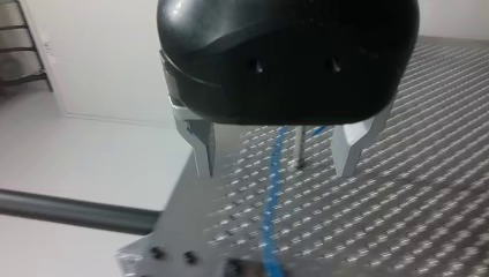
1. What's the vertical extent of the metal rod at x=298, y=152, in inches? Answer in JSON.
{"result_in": 2.0}
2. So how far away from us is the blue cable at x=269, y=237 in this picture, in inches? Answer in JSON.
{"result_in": 13.1}
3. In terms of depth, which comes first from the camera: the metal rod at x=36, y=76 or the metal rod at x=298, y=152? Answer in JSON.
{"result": "metal rod at x=298, y=152"}
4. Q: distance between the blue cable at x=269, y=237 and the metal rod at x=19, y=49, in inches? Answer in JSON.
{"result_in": 78.6}
